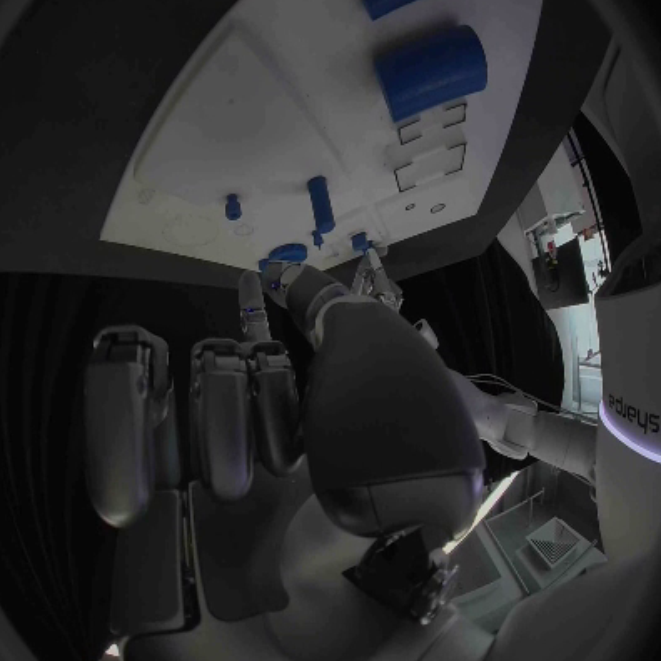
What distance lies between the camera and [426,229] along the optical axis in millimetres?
360

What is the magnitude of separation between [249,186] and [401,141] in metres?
0.12

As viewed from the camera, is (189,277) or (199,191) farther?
(189,277)

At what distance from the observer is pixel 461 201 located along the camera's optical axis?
0.28 m

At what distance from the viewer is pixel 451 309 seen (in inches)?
51.36

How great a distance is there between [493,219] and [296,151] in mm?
454

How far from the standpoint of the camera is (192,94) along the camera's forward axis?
0.07 metres

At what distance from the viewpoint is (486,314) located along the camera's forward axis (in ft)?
4.14

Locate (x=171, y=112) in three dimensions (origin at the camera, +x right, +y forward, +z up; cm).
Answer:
(-8.1, 7.7, 9.3)

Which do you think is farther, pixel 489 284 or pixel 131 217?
pixel 489 284

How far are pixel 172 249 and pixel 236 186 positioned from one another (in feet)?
0.44

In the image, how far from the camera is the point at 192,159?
0.362 ft

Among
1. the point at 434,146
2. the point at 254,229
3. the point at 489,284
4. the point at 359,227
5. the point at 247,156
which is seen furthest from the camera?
the point at 489,284

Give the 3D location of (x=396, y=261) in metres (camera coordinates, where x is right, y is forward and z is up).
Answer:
(0.167, 0.547, 0.138)

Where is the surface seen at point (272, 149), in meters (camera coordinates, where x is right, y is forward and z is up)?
(-0.037, 0.130, 0.099)

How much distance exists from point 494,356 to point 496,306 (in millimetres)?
268

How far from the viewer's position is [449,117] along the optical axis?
12.8 cm

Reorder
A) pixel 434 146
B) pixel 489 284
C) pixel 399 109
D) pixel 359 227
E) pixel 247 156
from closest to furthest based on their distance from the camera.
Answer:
1. pixel 399 109
2. pixel 247 156
3. pixel 434 146
4. pixel 359 227
5. pixel 489 284

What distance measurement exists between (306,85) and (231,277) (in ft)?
1.06

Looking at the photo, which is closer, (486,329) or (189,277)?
(189,277)

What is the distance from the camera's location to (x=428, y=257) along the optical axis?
0.58 metres

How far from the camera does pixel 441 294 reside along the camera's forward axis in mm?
1281

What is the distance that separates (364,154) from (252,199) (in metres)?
0.10
